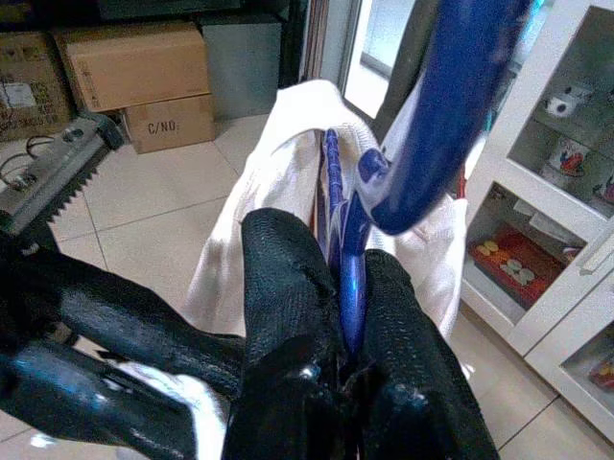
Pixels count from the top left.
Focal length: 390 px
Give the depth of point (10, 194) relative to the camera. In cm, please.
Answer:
12.4 cm
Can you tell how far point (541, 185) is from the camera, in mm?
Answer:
793 mm
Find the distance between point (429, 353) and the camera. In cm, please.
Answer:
6.0 cm
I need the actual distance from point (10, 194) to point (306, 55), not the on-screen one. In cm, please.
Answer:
46.3 cm
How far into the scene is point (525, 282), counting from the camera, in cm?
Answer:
96.2 cm
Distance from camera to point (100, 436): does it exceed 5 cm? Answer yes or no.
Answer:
Yes
